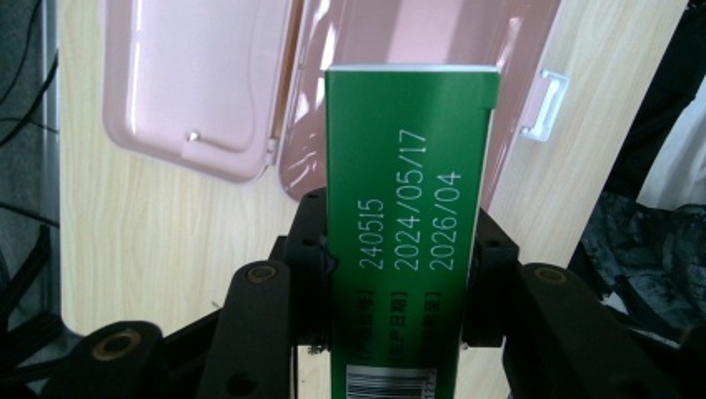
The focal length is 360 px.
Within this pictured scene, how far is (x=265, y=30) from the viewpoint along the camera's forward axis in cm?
26.5

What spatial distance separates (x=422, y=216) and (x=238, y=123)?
253 millimetres

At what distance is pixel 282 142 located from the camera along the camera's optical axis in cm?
26.1

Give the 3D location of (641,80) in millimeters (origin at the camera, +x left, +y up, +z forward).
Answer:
(-270, 112, 335)

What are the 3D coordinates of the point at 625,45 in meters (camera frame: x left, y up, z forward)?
(-0.249, 0.141, 0.328)

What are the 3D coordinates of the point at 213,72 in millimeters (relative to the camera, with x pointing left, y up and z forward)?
(112, 103, 291)

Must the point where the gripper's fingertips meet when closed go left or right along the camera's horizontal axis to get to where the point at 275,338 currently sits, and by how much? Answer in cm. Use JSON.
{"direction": "left", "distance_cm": 2.2}

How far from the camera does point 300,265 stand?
0.08m

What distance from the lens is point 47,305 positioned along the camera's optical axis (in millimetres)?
1288

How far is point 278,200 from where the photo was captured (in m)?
0.41

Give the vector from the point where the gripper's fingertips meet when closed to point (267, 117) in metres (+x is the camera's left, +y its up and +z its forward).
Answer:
(0.074, 0.070, 0.158)

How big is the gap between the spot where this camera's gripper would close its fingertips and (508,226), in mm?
315

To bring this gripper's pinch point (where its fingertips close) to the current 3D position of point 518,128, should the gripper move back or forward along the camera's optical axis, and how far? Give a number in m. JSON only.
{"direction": "forward", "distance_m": 0.124}

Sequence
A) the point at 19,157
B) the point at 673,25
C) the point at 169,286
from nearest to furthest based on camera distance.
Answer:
the point at 673,25, the point at 169,286, the point at 19,157

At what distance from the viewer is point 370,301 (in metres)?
0.08

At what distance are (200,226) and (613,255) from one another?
495 mm

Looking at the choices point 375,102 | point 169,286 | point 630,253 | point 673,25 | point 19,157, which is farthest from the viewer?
point 19,157

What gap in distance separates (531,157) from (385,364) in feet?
1.11

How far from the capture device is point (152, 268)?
459 mm

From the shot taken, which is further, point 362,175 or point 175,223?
point 175,223

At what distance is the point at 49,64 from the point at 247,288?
1.39 metres

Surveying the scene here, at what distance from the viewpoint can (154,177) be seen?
423mm

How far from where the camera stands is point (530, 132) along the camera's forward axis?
25.6 centimetres

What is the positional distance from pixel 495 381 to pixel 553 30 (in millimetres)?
395

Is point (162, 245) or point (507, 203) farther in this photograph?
point (162, 245)

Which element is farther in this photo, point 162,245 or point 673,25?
point 162,245

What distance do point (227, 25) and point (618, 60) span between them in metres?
0.35
